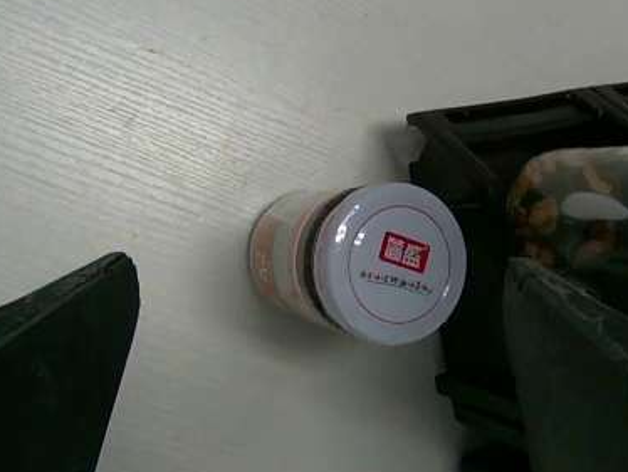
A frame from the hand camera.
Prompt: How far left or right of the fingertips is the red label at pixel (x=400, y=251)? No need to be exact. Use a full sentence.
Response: Laterally, the red label at pixel (x=400, y=251) lies away from the gripper tips by 1 inch to the right.

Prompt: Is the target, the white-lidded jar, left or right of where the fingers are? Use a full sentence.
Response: Aligning the TCP with the white-lidded jar requires a shift to the right.

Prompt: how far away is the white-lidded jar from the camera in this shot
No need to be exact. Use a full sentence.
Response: The camera is separated from the white-lidded jar by 9 inches.

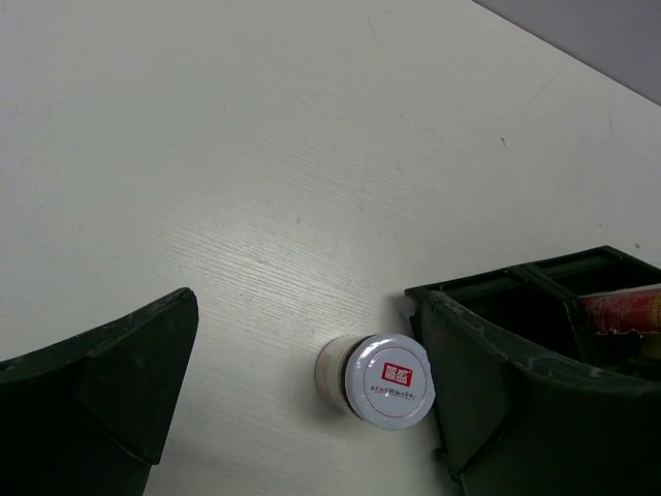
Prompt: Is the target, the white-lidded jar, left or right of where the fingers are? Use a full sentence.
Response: Aligning the TCP with the white-lidded jar requires a shift to the right.

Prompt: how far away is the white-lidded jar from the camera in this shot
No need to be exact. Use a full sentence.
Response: The camera is separated from the white-lidded jar by 10 inches.

